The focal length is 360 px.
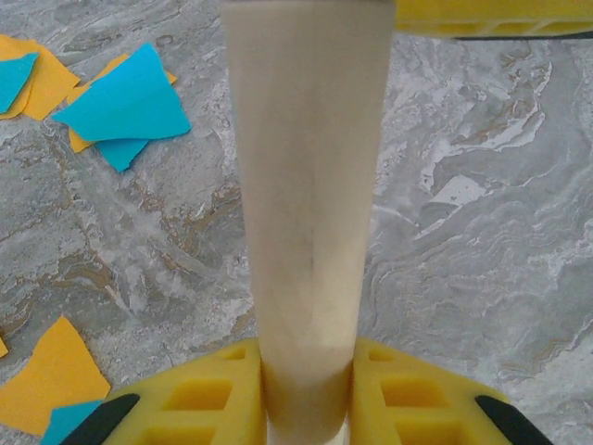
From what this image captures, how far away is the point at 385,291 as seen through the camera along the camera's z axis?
7.84 inches

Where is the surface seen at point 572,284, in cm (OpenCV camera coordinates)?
(15.7, 3.5, 20.8)

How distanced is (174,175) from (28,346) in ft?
0.374

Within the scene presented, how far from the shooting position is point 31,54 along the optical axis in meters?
0.246

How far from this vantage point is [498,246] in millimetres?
215

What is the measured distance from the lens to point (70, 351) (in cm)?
17.4

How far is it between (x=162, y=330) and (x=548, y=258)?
22.2cm

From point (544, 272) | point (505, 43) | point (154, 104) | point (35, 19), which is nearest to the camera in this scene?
point (544, 272)

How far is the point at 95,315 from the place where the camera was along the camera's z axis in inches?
7.20

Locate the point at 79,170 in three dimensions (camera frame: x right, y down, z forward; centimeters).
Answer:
(-13.3, -3.2, 21.7)

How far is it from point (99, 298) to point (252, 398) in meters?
0.157

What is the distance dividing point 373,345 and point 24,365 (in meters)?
0.178

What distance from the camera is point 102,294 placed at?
0.187m

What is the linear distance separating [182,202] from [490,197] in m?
0.191

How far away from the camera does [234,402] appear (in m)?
0.061

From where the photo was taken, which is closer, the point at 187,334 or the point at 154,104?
the point at 187,334

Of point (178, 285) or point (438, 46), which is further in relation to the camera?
point (438, 46)

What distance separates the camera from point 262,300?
0.062m

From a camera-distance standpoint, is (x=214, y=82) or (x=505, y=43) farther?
(x=505, y=43)

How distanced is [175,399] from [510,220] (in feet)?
0.730

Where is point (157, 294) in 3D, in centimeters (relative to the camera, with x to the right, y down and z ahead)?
(-7.5, 3.7, 19.0)

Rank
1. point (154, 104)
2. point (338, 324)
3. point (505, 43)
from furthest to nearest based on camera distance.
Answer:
point (505, 43) → point (154, 104) → point (338, 324)

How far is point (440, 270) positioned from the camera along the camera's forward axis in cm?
20.6
